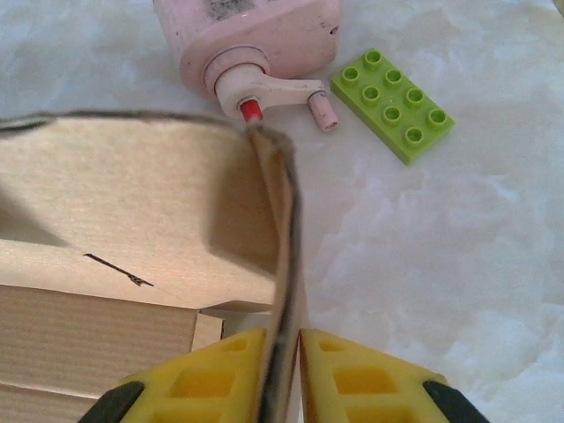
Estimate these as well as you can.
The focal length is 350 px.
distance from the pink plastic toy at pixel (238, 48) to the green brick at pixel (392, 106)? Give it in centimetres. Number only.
8.3
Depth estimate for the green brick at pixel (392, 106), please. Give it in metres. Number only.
0.179
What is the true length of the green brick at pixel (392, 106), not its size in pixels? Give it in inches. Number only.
2.5
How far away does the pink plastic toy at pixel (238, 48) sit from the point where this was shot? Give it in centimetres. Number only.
15.9
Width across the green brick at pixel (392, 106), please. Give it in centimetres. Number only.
3.1
